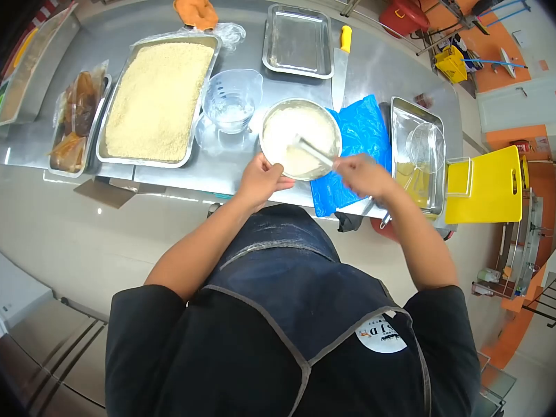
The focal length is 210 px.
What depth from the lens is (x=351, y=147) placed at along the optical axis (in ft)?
1.824

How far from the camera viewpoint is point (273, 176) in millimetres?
418

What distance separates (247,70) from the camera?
0.372m

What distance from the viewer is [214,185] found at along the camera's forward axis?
0.536 metres

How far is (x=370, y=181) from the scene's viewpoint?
0.342 m

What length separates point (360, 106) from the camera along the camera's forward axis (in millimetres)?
546

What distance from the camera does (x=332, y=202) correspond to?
1.811 feet

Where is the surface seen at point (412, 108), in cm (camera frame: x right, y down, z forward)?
(52.3, -39.8, 64.3)

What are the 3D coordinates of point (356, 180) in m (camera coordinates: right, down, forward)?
(0.141, -0.051, 0.364)

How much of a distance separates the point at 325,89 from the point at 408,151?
13.91 inches

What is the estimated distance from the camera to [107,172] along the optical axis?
0.463 metres

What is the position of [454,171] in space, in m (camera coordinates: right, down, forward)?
(0.700, -0.150, 0.621)

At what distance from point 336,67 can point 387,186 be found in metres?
0.455

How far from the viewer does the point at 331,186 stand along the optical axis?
1.796ft
